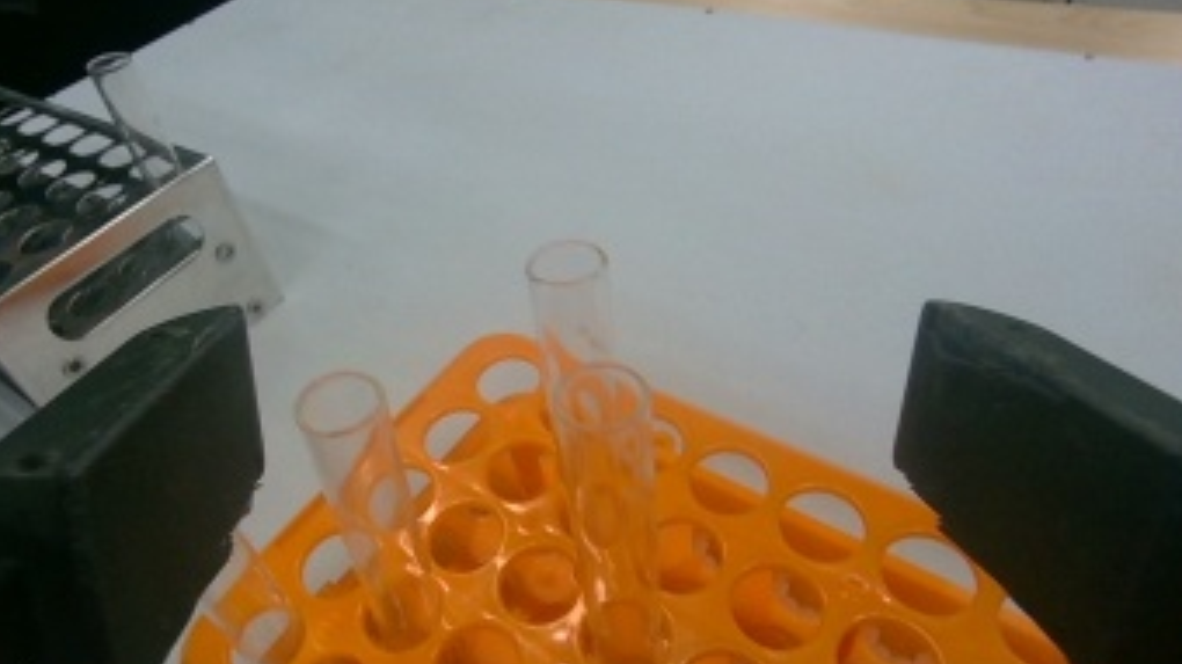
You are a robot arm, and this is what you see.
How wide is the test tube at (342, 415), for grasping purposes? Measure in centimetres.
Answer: Maybe 1.3 cm.
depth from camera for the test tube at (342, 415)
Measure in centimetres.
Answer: Maybe 12.9 cm.
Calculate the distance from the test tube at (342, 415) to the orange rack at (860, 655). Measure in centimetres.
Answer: About 11.3 cm.
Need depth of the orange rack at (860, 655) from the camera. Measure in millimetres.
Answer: 150 mm or so.
